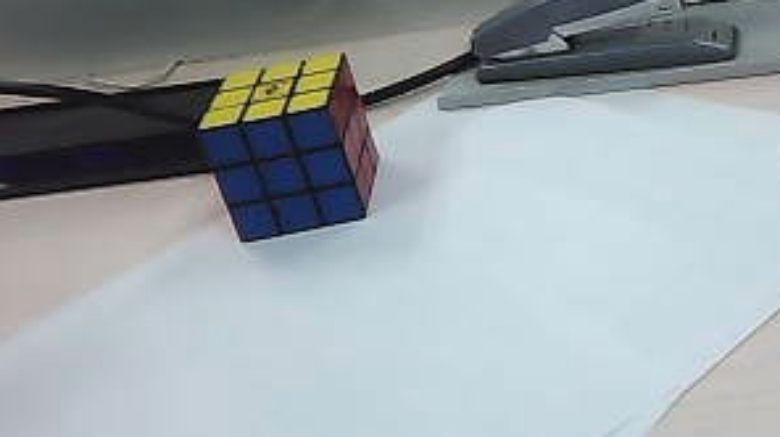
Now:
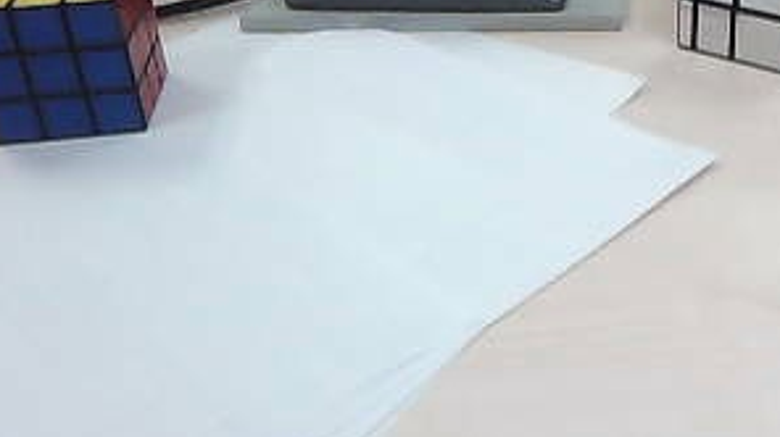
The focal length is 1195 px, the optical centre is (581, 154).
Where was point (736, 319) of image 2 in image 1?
out of view
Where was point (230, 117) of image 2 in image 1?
[436, 197]
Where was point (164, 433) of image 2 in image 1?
out of view
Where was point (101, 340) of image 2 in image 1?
[345, 425]
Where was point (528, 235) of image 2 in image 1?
[718, 296]
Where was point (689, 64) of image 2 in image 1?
out of view
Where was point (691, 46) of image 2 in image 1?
out of view
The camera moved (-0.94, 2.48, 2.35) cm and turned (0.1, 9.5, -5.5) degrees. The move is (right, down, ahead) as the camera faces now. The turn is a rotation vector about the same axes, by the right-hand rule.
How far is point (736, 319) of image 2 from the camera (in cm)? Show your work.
In image 1: out of view, so can't triangulate
Depth by eye ~ 36.3 cm
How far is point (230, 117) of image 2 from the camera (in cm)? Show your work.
In image 1: (436, 197)
Lens distortion: small
With the camera's turn undone = (436, 197) rotated by (-0.1, -9.5, 5.5) degrees = (225, 176)
Parallax in y = 176 - 117 = 59 px
Pixels from centre = 176 - 154 = 22 px
Depth = (focal length * move down - pixels from centre * move ahead) / parallax = (1195 * 2.48 - 22 * 2.35) / 59 = (2963.6 - 51.7) / 59 = 2911.9 / 59 = 49.4 cm
